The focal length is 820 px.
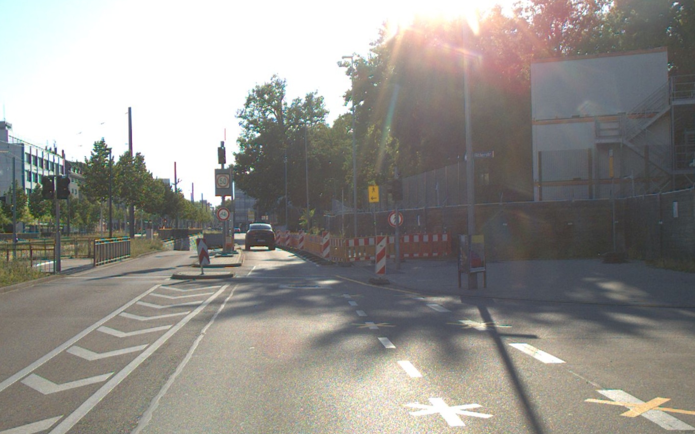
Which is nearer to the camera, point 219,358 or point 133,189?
point 219,358

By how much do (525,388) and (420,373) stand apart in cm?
123

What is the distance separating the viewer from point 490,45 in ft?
179

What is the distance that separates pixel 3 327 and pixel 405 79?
1674 inches

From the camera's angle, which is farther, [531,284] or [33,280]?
[33,280]

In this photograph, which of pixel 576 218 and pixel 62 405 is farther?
pixel 576 218

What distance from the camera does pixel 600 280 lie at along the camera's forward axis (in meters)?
21.0

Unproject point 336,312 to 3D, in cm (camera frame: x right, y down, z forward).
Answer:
(-20, 166, 1498)

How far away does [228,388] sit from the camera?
25.4 ft

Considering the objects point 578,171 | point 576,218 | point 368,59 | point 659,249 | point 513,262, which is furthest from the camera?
point 368,59

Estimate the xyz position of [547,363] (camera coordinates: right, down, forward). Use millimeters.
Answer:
(2163, 1518, 8947)

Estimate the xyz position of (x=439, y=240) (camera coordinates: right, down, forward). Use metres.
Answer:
(3.69, 0.88, 33.02)

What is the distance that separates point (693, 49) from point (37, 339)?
53947mm

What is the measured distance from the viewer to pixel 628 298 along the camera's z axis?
1779 centimetres

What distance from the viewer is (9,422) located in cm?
646

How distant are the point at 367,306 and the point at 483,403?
29.8ft

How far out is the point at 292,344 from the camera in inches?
421

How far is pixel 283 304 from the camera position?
16346 mm

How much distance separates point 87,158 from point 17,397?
37143 millimetres

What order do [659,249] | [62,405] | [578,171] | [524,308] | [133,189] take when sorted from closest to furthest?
[62,405]
[524,308]
[659,249]
[578,171]
[133,189]

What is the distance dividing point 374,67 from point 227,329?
48.0 metres

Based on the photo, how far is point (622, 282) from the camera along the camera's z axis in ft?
66.1

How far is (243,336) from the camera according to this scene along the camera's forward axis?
11.6 meters
